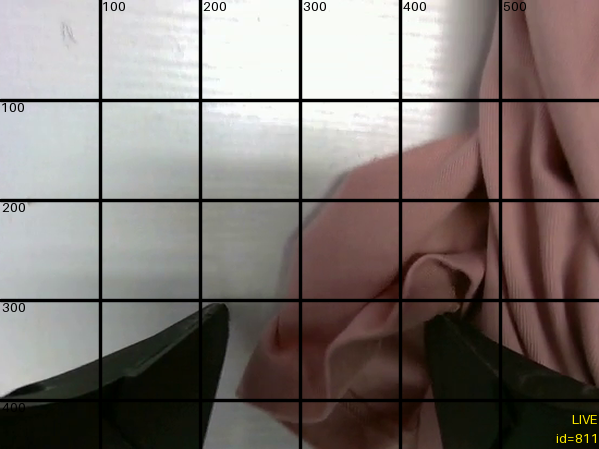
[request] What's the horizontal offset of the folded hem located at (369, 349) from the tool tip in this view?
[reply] right by 1.5 cm
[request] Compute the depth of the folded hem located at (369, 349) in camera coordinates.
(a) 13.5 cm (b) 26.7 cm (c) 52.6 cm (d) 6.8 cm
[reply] (a) 13.5 cm
